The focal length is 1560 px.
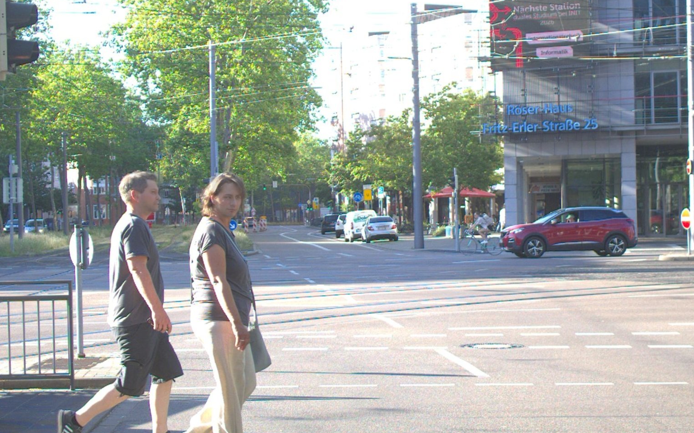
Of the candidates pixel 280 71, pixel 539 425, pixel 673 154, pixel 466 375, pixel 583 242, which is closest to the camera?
pixel 539 425

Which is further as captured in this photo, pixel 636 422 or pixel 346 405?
pixel 346 405

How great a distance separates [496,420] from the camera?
1171cm

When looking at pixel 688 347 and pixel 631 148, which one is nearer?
pixel 688 347

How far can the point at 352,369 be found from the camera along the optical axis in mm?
15595

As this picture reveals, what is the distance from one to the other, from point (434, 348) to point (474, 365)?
1.95 metres

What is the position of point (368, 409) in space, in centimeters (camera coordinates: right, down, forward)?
(17, 152, 1232)

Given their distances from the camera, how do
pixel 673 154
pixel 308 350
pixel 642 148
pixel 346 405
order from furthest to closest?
pixel 673 154, pixel 642 148, pixel 308 350, pixel 346 405

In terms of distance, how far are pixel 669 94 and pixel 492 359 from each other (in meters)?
51.6

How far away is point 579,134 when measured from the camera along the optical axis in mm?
67531

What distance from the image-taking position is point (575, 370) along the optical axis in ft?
51.1

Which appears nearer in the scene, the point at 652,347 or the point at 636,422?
the point at 636,422

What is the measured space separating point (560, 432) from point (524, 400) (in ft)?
5.65

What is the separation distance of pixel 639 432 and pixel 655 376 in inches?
156

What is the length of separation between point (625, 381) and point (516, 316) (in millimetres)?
8401

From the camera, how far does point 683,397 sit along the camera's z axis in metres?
13.2

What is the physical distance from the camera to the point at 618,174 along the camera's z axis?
71.9 m

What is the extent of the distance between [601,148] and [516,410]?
5591cm

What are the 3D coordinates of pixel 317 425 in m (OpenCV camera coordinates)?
(-0.22, 1.54, 11.54)

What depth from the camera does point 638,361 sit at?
642 inches

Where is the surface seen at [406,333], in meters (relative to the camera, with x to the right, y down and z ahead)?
(0.78, 1.52, 20.32)

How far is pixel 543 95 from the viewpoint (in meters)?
68.3

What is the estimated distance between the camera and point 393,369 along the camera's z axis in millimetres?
15587
